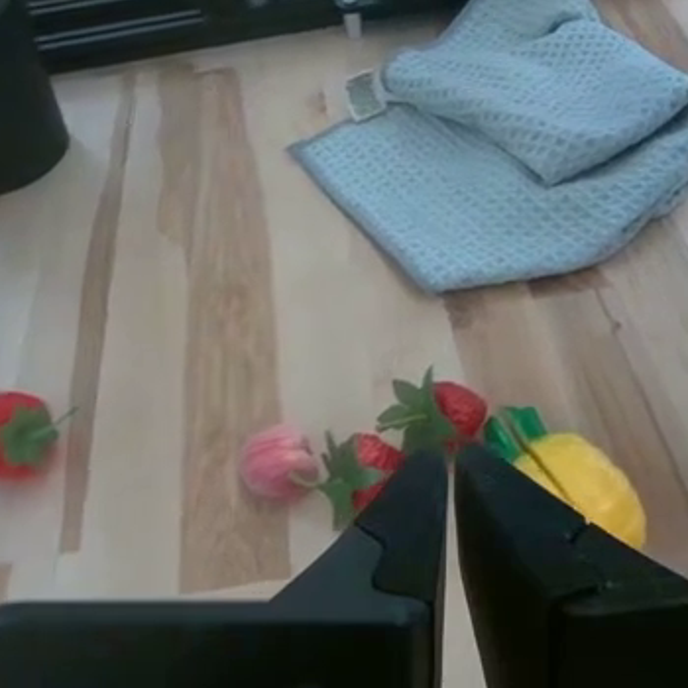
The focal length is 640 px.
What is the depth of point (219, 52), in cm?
47.7
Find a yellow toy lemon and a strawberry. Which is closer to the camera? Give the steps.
Yellow toy lemon: at (557, 458), depth ≈ 23.1 cm
Strawberry: at (6, 427), depth ≈ 26.9 cm
Comparison: 23.1 < 26.9
Closer to the camera: yellow toy lemon
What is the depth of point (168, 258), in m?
0.360
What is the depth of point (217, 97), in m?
0.445
